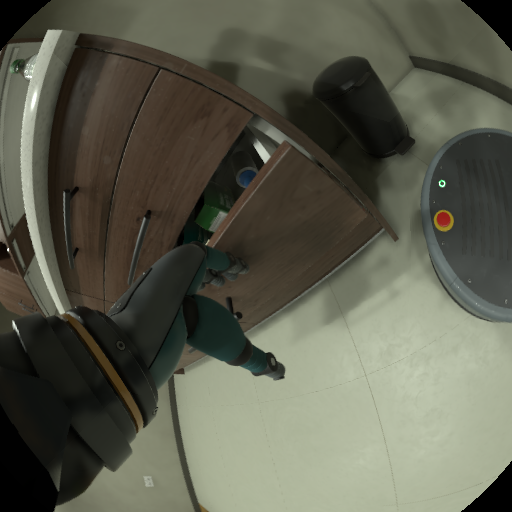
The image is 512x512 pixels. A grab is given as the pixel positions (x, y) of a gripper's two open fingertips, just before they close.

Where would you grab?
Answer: [[431, 220], [455, 218]]

